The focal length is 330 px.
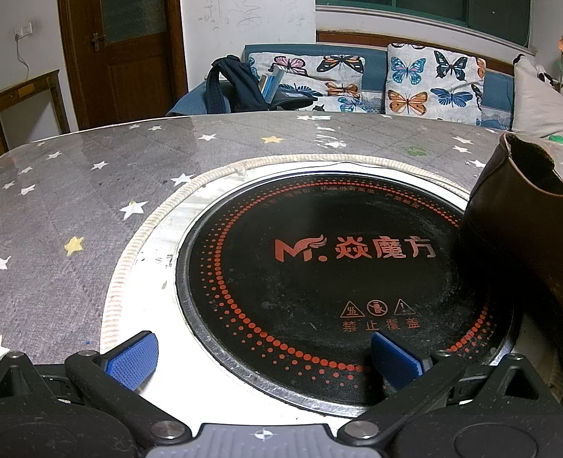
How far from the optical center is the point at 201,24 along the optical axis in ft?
5.286

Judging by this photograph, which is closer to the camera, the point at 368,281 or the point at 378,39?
the point at 368,281

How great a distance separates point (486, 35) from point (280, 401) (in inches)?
118.61

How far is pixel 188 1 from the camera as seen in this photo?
1.520 m

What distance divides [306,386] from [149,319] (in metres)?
0.091

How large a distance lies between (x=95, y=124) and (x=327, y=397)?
2.408 metres

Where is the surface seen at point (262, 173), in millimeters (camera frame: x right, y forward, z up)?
(-17, 308, 52)

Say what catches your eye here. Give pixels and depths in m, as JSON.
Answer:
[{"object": "tabletop", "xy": [23, 226], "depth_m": 0.239}, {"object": "brown leather shoe", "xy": [548, 244], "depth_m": 0.137}, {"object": "black induction hob", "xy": [334, 271], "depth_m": 0.198}]

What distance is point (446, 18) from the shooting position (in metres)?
2.032

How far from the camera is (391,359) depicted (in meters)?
0.117

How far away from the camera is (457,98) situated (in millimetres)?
1504

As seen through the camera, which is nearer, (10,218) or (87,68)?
(10,218)

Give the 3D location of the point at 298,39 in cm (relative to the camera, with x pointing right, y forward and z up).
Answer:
(11.2, 168.5, 109.9)

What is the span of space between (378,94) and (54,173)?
5.508 feet

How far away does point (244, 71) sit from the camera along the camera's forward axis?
107.1cm

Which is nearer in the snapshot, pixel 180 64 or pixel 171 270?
pixel 171 270

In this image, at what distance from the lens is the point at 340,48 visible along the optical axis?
1.557 metres

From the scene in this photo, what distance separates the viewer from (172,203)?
0.261 metres
